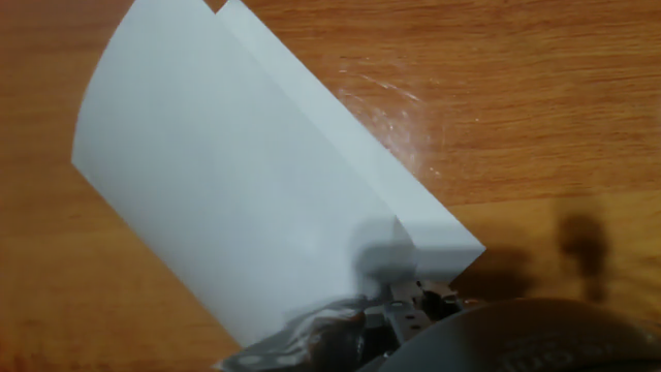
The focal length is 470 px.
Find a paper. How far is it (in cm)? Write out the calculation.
Position in the image: (238, 166)
Endpoints: (110, 41), (359, 292)
Span in pixels = √((359 - 110)² + (292 - 41)²) = 354 px
Physical span ≈ 21.3 cm
Distance from the camera = focal length × physical span / span in pixels = 470 × 21.3 / 354 = 28.3 cm
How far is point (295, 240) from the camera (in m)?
0.276
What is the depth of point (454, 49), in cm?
27.3
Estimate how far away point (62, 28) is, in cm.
29.2
